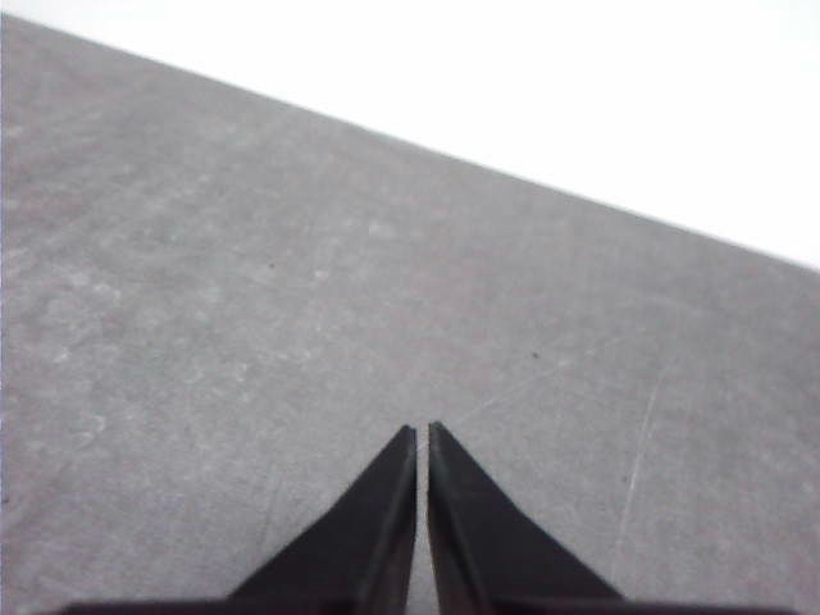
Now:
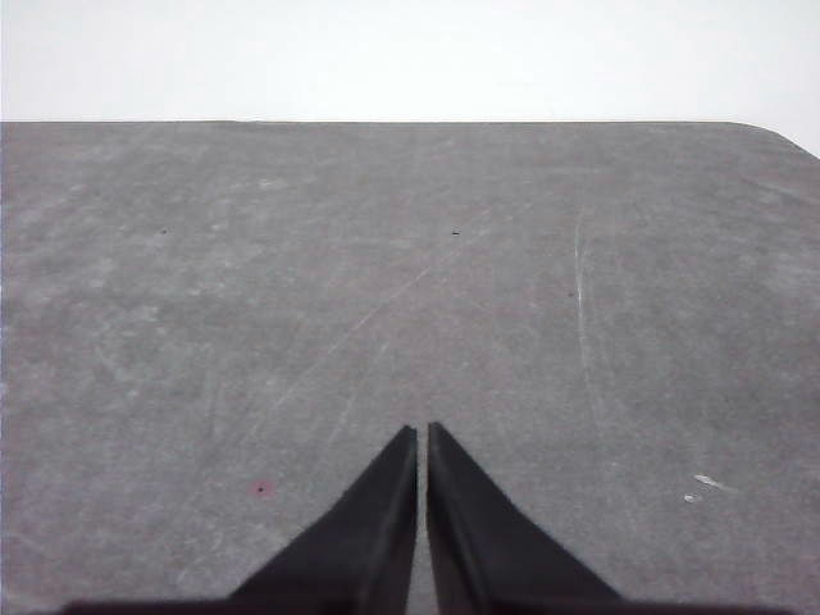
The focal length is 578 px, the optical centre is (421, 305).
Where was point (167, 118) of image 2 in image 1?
[303, 105]
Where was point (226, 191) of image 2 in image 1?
[337, 227]
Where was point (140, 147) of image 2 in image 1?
[271, 140]
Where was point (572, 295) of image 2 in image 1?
[624, 480]
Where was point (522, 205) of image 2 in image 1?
[609, 337]
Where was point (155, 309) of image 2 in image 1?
[245, 367]
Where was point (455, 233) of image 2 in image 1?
[534, 356]
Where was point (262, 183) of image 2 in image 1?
[371, 226]
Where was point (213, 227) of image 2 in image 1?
[315, 273]
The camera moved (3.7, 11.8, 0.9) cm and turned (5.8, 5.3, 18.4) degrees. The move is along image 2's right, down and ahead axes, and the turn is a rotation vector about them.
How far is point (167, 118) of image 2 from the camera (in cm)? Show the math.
In image 1: (303, 105)
Lens distortion: small
Corrected for the turn = (303, 105) rotated by (-5.8, -5.3, -18.4) degrees = (202, 218)
Parallax in y = 218 - 118 = 100 px
Pixels from centre = 218 - 305 = -87 px
Depth = (focal length × move down - pixels from centre × move ahead) / parallax = (578 × 11.8 - (-87) × 0.9) / 100 = (6820.4 - (-78.3)) / 100 = 6898.7 / 100 = 69.0 cm
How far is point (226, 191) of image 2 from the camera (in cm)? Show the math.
In image 1: (337, 227)
Lens distortion: small
Corrected for the turn = (337, 227) rotated by (-5.8, -5.3, -18.4) degrees = (272, 323)
Parallax in y = 323 - 191 = 132 px
Pixels from centre = 323 - 305 = 18 px
Depth = (focal length × move down - pixels from centre × move ahead) / parallax = (578 × 11.8 - 18 × 0.9) / 132 = (6820.4 - 16.2) / 132 = 6804.2 / 132 = 51.5 cm
